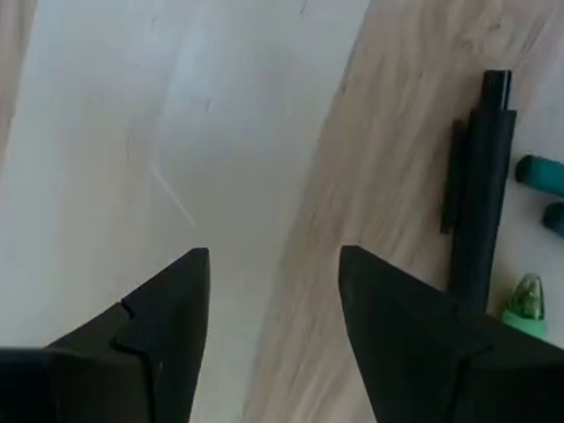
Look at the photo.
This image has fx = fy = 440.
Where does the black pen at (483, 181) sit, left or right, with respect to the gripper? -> Right
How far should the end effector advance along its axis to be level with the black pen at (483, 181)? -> 0.4 inches
